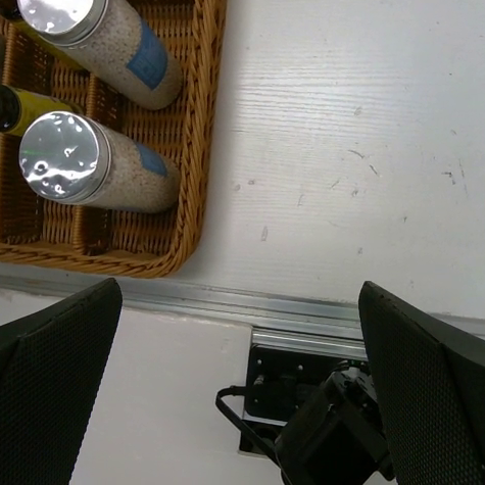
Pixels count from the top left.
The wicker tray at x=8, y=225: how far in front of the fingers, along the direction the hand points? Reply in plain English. The axial distance from the jaws to the wicker tray at x=8, y=225 is 174 millimetres.
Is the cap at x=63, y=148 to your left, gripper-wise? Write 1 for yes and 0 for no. 1
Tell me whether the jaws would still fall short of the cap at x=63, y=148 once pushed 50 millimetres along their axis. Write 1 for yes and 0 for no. 1
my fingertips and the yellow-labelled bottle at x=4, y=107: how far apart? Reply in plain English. Straight-line range from the fingertips to the yellow-labelled bottle at x=4, y=107: 263 millimetres.
